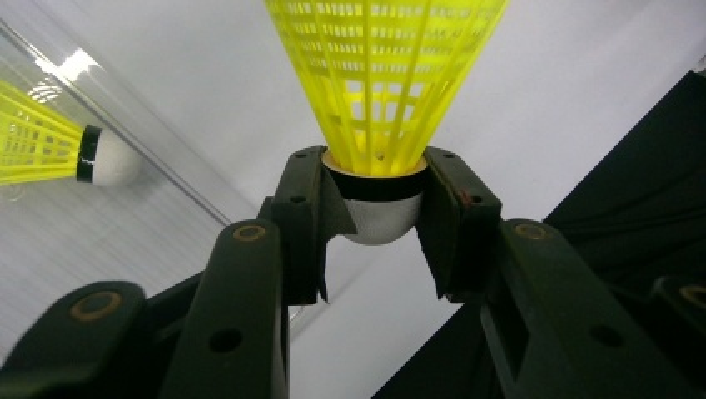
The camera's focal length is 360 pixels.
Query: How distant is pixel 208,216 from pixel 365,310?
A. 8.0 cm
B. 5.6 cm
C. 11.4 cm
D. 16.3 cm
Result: C. 11.4 cm
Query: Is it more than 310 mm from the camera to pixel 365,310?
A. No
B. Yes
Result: A. No
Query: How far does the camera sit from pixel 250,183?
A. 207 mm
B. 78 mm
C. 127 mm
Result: A. 207 mm
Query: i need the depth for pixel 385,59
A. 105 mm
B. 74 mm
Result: B. 74 mm
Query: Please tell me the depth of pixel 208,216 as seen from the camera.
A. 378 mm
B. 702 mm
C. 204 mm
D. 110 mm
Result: C. 204 mm
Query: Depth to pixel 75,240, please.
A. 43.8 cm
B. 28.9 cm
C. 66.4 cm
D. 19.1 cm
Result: D. 19.1 cm
